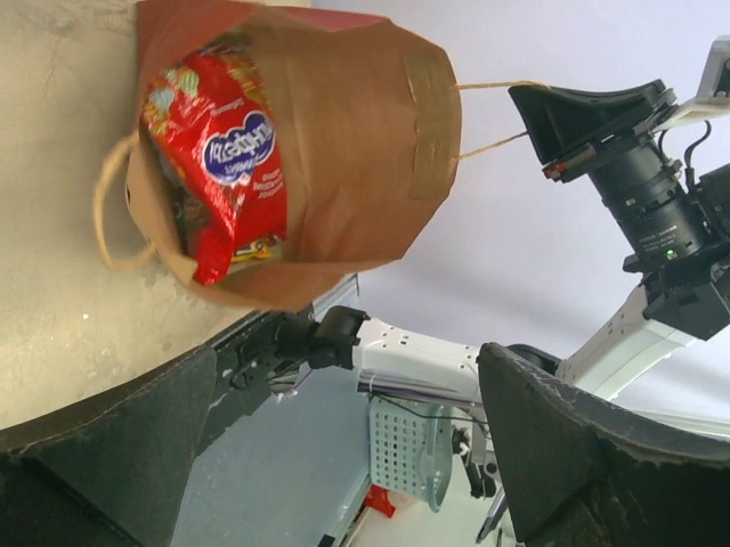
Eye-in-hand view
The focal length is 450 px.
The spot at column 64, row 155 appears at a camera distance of 15.6 inches.
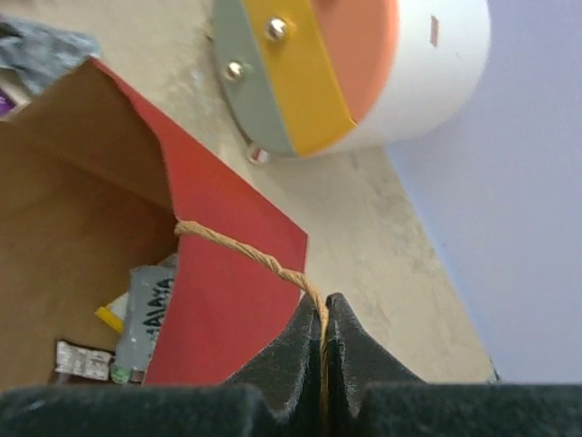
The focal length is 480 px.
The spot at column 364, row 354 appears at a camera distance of 3.6 inches.
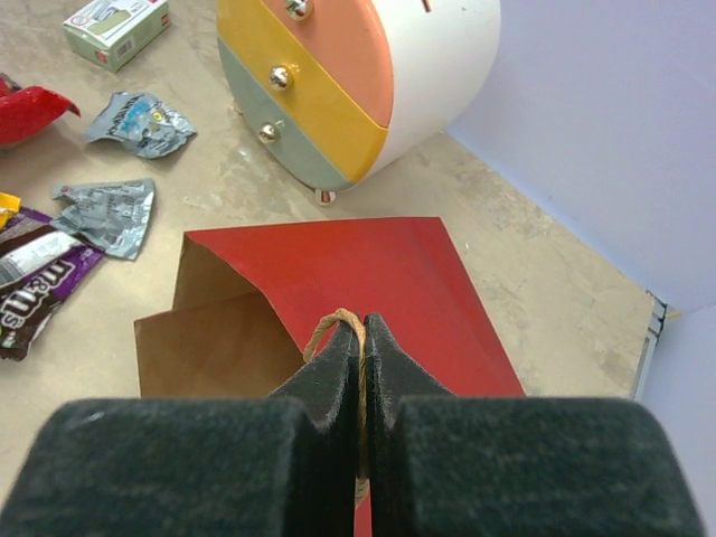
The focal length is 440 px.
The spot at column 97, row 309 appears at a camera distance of 15.8 inches.
